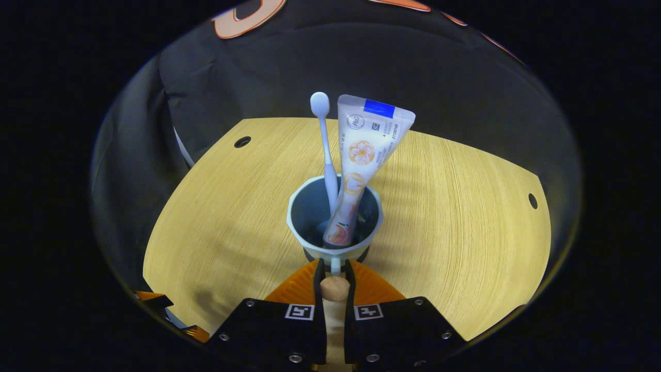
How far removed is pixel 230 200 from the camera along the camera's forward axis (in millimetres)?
296

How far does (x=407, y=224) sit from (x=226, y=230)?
1.016ft

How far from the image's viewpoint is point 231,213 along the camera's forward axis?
27.3cm

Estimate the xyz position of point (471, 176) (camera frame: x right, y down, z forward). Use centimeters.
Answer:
(30.8, -3.4, 26.5)

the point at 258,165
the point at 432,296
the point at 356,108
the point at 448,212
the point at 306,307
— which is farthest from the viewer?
the point at 258,165

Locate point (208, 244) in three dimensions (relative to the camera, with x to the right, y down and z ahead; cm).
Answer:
(-23.5, 11.7, 23.4)

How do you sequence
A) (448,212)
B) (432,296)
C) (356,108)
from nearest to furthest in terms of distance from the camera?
(356,108) < (432,296) < (448,212)

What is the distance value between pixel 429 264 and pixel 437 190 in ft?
0.489

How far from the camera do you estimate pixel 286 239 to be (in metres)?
0.236

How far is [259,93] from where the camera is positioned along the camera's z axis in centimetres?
35.5

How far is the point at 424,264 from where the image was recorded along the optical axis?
0.617 ft

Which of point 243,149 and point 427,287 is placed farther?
point 243,149

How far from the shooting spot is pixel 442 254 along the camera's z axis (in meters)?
0.190

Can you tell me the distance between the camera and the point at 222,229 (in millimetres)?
253

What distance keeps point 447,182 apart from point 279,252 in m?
0.330

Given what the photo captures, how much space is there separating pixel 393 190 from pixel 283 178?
20.3cm

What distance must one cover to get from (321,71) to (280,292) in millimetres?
457

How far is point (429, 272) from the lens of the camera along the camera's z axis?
179 mm

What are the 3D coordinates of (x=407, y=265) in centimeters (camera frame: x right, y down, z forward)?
(10.7, 12.0, 19.1)

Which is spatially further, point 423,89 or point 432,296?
point 423,89

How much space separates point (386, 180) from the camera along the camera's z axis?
0.281 metres

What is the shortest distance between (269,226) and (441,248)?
27.8 cm

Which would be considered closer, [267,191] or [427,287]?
[427,287]
